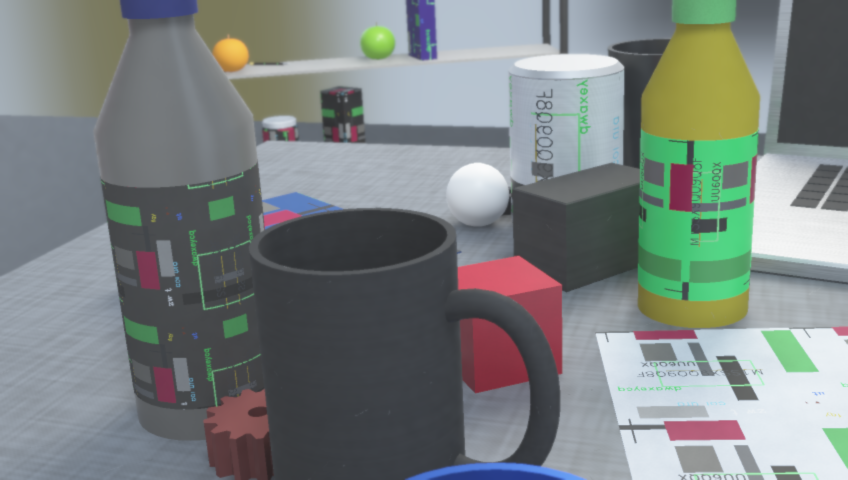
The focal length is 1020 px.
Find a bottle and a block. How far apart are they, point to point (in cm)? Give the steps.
Bottle: pixel (180, 219), depth ≈ 40.4 cm
Block: pixel (579, 224), depth ≈ 56.7 cm
Offset across the image ≈ 18.4 cm
Depth offset = 56.7 - 40.4 = 16.3 cm
Total distance = sqrt(offset across the image^2 + depth offset^2) = sqrt(18.4^2 + 16.3^2) = 24.6 cm
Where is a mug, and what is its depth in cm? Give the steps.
Position in the image: (378, 347)
Opposite edges: (261, 355), (540, 328)
Size in pixels = sqrt((540 - 261)^2 + (355 - 328)^2) = 280 px
True size ≈ 9.2 cm
Depth = focal length * true size / size in pixels = 1020 * 9.2 / 280 = 33.5 cm
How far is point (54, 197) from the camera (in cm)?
434.3
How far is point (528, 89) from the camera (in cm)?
63.6
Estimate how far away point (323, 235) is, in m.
0.37
